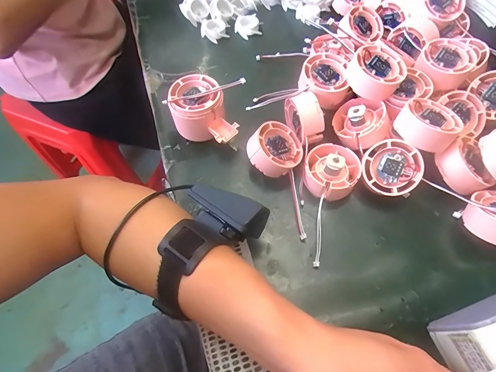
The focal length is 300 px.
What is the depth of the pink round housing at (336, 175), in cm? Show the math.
Opposite edges: (332, 143), (332, 201)
Real size ≈ 5.8 cm
Apparent size = 201 − 143 = 58 px
Distance = focal length × real size ÷ apparent size = 300 × 5.8 ÷ 58 = 30.0 cm
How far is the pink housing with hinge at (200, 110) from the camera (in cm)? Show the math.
Opposite edges: (174, 82), (245, 82)
Real size ≈ 7.9 cm
Apparent size = 245 − 174 = 71 px
Distance = focal length × real size ÷ apparent size = 300 × 7.9 ÷ 71 = 33.4 cm
